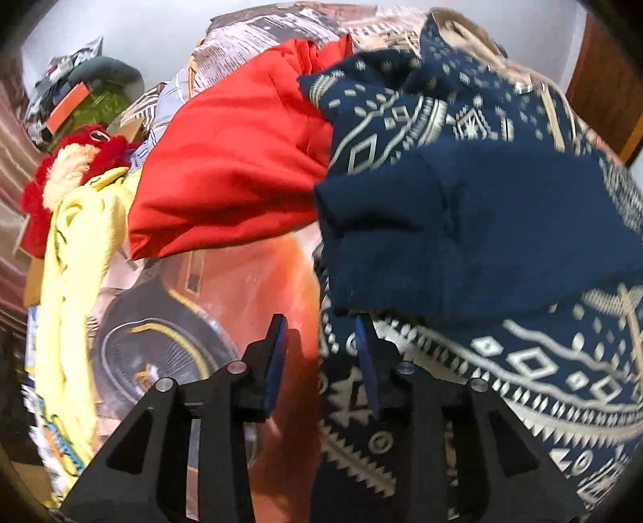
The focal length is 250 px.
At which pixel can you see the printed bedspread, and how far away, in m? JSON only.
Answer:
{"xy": [249, 274], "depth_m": 0.167}

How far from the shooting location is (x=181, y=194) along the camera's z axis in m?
0.152

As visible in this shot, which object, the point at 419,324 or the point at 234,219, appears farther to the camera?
the point at 234,219

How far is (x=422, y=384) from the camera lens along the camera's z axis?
0.066 m

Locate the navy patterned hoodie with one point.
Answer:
(482, 225)

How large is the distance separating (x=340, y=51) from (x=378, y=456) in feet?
1.084

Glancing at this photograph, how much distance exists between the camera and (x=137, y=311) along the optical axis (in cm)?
14.6

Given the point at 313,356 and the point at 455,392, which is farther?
the point at 313,356

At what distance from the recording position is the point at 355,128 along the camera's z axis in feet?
0.410

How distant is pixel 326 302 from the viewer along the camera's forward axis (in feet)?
0.460

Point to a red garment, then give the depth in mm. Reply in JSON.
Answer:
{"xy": [233, 173], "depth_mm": 150}

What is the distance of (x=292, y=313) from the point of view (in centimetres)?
15.0

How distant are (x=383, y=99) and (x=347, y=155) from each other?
62 millimetres

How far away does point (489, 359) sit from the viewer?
0.274 ft

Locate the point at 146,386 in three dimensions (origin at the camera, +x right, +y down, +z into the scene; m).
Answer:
(-0.114, 0.082, 0.114)

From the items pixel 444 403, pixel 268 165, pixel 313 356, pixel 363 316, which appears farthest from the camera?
pixel 268 165

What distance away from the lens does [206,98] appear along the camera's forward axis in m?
0.227

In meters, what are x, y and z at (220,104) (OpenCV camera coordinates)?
(-0.114, -0.174, 0.220)

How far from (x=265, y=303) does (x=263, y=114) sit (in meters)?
0.174
